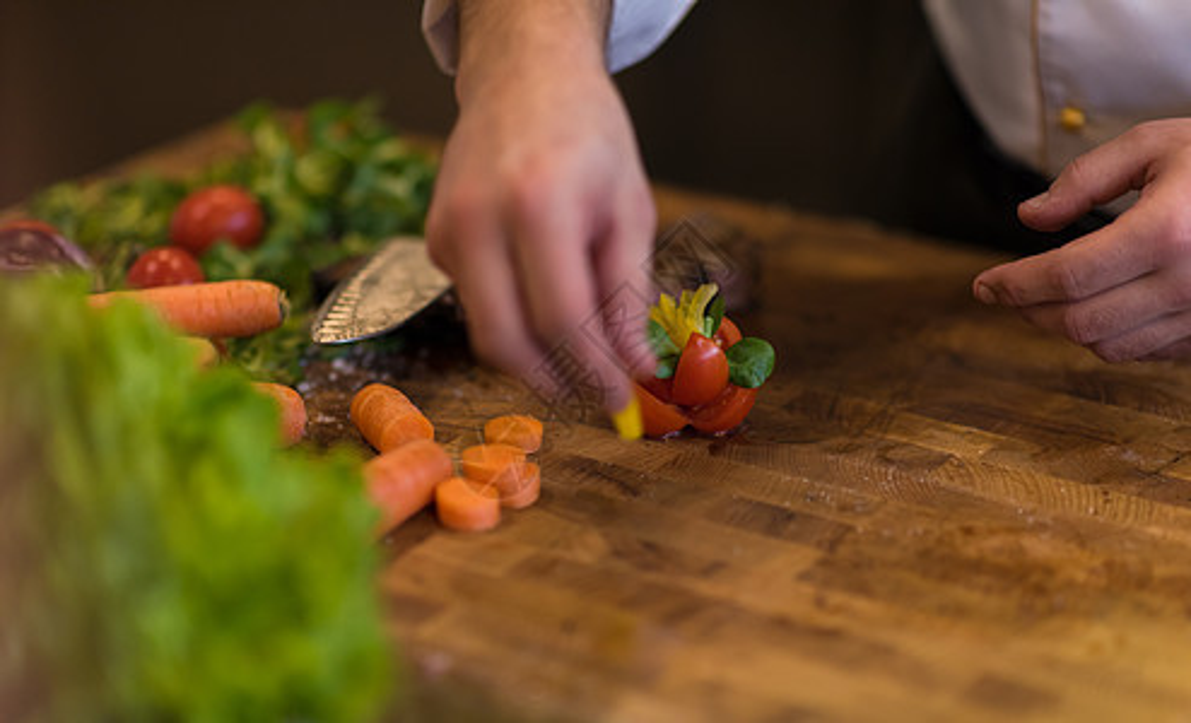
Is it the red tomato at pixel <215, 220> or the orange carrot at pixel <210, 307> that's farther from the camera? the red tomato
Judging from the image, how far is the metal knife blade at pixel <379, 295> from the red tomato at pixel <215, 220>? around 18.5 centimetres
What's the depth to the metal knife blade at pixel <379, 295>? around 110.3 centimetres
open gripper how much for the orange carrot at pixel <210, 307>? around 2.7 centimetres
